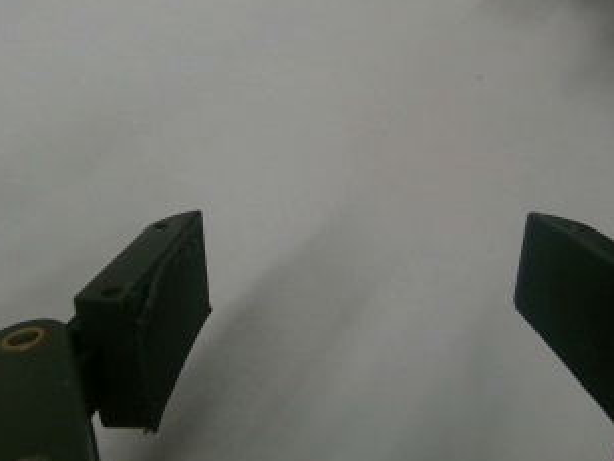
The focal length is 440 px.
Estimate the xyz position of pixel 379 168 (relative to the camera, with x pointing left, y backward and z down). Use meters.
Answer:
(-0.029, -0.176, -0.025)

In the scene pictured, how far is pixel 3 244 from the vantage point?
0.131m

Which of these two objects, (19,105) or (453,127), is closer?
(19,105)

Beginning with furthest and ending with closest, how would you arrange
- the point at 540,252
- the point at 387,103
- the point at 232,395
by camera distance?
the point at 387,103, the point at 232,395, the point at 540,252

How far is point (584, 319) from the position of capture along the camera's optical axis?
8.0 centimetres

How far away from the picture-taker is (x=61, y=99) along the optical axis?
15.8 cm

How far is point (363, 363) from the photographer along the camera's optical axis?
13.8cm

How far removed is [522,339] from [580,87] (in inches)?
6.34

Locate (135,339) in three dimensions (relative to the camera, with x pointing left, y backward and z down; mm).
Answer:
(26, -68, 17)

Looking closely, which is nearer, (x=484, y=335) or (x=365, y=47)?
(x=484, y=335)

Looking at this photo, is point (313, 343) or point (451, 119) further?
point (451, 119)

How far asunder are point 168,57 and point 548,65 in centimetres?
20.1

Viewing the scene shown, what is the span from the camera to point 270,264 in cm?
14.6

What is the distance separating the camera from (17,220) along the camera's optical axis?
135 mm

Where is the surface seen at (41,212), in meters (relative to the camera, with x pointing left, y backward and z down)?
(0.083, -0.137, -0.006)

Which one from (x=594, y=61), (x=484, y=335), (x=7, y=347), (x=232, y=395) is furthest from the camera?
(x=594, y=61)

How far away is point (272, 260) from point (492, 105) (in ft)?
0.459

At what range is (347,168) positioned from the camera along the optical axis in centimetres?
17.2

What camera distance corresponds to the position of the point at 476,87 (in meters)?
0.214

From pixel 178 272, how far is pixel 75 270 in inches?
2.58

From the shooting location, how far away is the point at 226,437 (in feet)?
0.393

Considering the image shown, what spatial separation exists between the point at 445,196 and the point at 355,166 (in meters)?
0.039

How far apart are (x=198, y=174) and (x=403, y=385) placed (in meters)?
0.099
